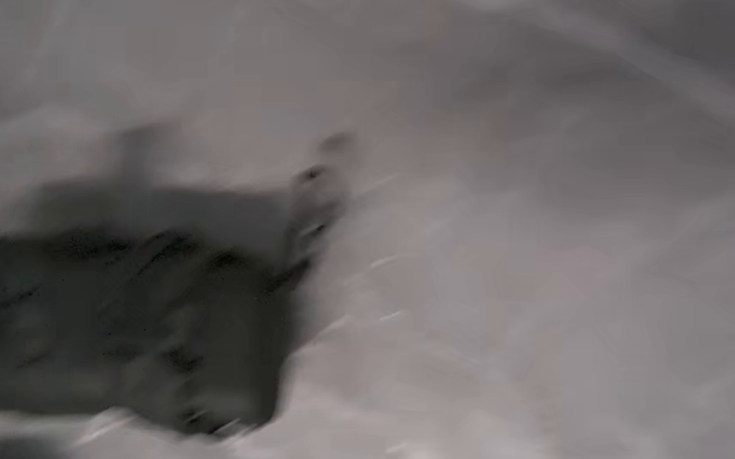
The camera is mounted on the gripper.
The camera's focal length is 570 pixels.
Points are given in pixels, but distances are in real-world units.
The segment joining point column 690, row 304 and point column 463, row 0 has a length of 122 mm.
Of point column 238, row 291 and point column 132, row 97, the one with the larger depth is point column 132, row 97.
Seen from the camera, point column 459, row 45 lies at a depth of 214 mm.
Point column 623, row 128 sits 194 mm from the camera.
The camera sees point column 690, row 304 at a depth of 186 mm.
